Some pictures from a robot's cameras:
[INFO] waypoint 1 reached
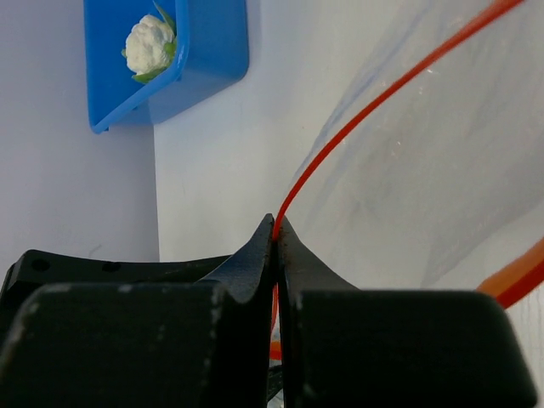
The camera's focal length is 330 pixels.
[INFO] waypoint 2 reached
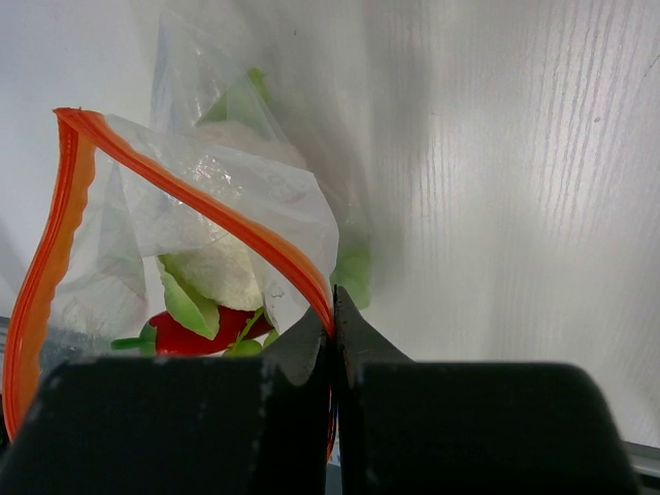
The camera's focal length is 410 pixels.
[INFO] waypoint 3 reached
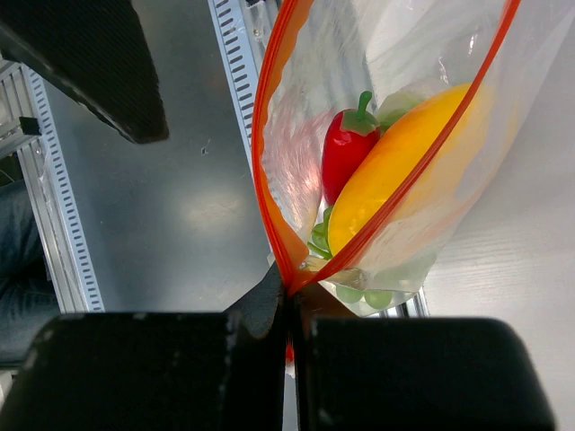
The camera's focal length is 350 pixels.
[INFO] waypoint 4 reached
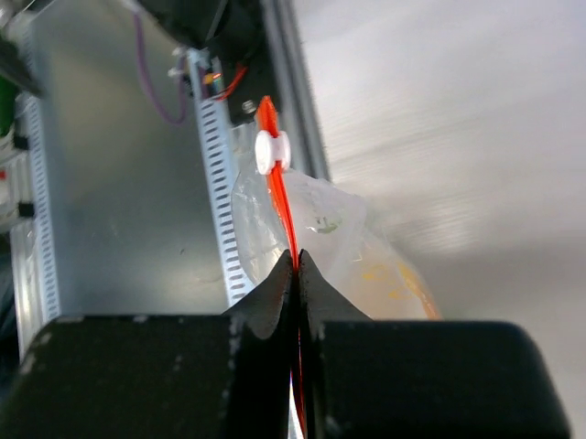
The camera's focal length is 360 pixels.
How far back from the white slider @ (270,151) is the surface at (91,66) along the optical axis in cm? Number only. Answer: 41.4
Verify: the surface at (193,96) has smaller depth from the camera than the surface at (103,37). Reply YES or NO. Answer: YES
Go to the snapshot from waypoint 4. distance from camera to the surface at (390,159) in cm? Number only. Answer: 36.7
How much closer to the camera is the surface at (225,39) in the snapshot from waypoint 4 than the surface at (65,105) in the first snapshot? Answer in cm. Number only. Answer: 29.4
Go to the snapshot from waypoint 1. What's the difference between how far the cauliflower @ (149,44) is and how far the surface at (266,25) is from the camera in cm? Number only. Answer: 11.5
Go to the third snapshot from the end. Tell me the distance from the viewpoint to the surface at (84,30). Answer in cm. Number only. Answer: 28.8
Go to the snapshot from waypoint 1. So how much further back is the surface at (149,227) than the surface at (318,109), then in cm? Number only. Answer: 35.4
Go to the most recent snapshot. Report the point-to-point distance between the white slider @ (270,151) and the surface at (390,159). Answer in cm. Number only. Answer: 24.0
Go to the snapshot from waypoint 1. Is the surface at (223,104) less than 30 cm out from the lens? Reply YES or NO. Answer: NO
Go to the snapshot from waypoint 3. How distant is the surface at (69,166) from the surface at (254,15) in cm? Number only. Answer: 39.0
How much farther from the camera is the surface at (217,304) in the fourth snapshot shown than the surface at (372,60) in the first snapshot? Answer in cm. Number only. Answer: 8.2
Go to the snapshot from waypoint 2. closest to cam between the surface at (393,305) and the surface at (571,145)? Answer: surface at (571,145)
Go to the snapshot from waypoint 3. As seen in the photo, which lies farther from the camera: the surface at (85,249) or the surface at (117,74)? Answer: surface at (85,249)
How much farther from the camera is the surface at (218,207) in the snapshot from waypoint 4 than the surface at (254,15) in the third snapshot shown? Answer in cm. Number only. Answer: 7.2
